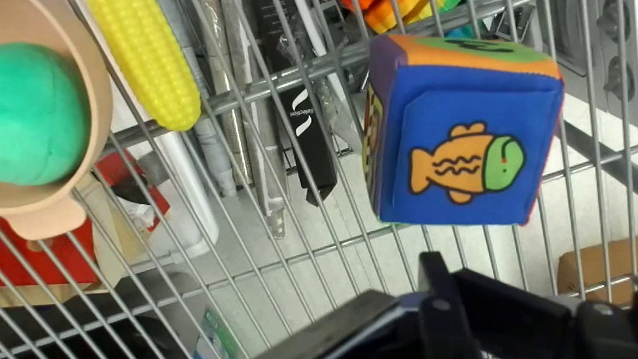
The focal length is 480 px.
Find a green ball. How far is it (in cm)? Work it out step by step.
Pixel: (18, 110)
Edges: (18, 42), (18, 184)
Size in the image = 184 - 42 = 142 px
True size ≈ 6.5 cm
Depth = focal length * true size / size in the image = 480 * 6.5 / 142 = 22.0 cm
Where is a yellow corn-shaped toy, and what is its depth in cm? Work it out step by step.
Pixel: (132, 21)
Edges: (122, 72), (178, 44)
Size in the image = sqrt((178 - 122)^2 + (72 - 44)^2) = 63 px
True size ≈ 3.1 cm
Depth = focal length * true size / size in the image = 480 * 3.1 / 63 = 23.6 cm
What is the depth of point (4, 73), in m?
0.214
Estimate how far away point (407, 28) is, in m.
0.267
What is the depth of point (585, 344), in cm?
10.7
